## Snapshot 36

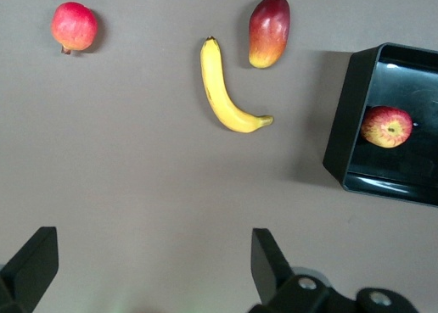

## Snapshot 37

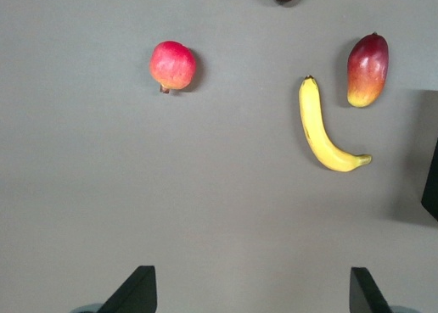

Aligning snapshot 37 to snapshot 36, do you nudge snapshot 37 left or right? left
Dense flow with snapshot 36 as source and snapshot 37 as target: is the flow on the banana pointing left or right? right
